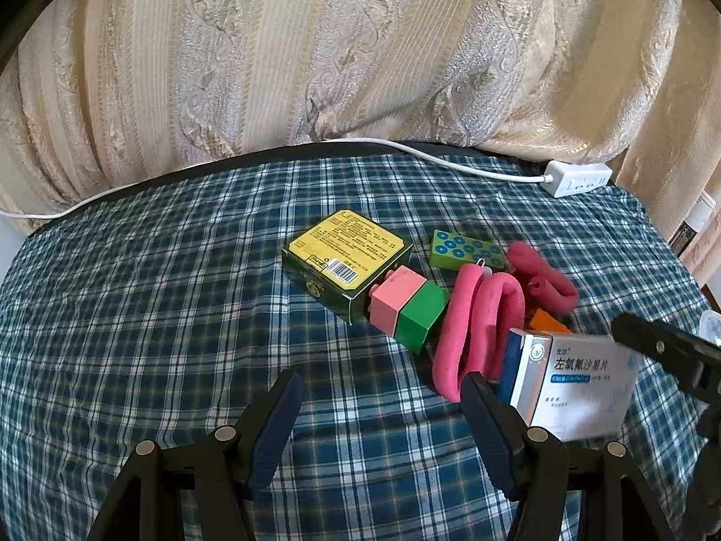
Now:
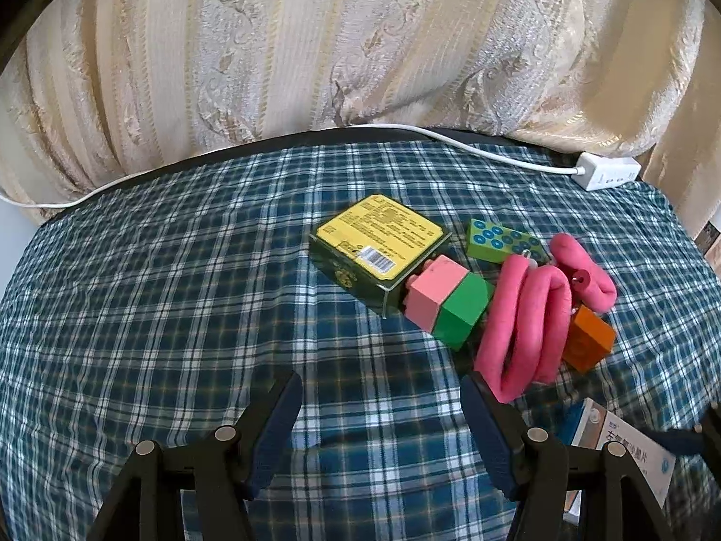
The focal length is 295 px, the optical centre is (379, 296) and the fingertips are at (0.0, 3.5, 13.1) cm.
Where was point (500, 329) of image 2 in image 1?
[455, 333]
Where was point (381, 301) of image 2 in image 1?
[346, 309]
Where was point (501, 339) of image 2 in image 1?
[456, 342]
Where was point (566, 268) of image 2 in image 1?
[521, 275]
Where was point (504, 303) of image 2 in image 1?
[458, 309]
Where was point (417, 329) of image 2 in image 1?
[381, 334]
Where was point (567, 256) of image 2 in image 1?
[522, 263]
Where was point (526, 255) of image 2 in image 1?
[480, 264]
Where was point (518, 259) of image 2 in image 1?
[472, 268]
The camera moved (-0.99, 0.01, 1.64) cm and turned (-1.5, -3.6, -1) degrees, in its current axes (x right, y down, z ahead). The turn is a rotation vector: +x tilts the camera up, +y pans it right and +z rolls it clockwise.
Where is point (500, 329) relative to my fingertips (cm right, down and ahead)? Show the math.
Same point in image 1: (455, 333)
Lens distortion: too large to triangulate
Depth: about 13.7 cm
Right of the camera: about 6.0 cm
Down from the camera: about 1.6 cm
Offset = (right, down, depth) - fingertips = (6.0, 1.6, 13.7) - (0.0, 3.5, 13.1) = (6.0, -1.9, 0.6) cm
Is that point where the fingertips would close? no
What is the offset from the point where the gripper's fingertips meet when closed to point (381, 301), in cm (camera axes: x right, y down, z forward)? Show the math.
Same point in image 1: (346, 309)
Lens distortion: small
Without the rotation = (346, 309) rotated by (1.5, 3.6, 1) degrees = (365, 301)
Disparity in x = 365 - 381 = -16 px
Pixels from centre = 365 - 379 = -14 px
Depth = (focal length * move right - pixels from centre * move ahead) / disparity = (295 * (-0.99) - (-14) * 1.64) / (-16) = (-292.05 - (-22.96)) / (-16) = -269.09 / (-16) = 16.8 cm
Right of the camera = (x - centre x) * depth / focal length = (381 - 379) * 16.8 / 295 = 0.1 cm
Down from the camera = (y - centre y) * depth / focal length = (301 - 296) * 16.8 / 295 = 0.3 cm
Offset = (right, down, depth) - fingertips = (0.1, 0.3, 16.8) - (0.0, 3.5, 13.1) = (0.1, -3.2, 3.7) cm
Is that point where the fingertips would close? no
